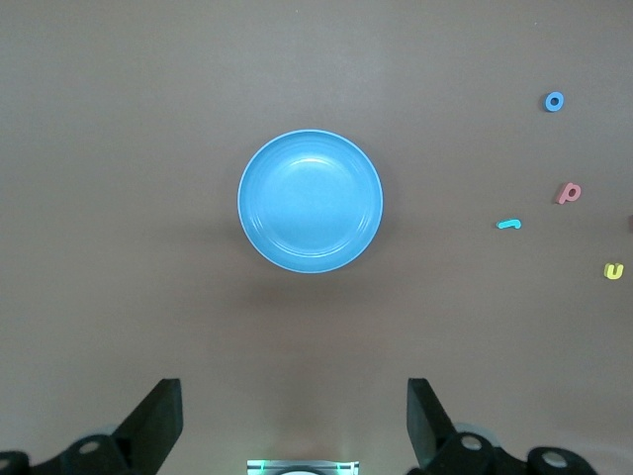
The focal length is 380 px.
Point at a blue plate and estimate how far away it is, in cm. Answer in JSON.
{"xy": [311, 192], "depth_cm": 53.9}
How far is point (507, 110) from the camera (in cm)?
51.9
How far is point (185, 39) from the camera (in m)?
0.487
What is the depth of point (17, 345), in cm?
59.2
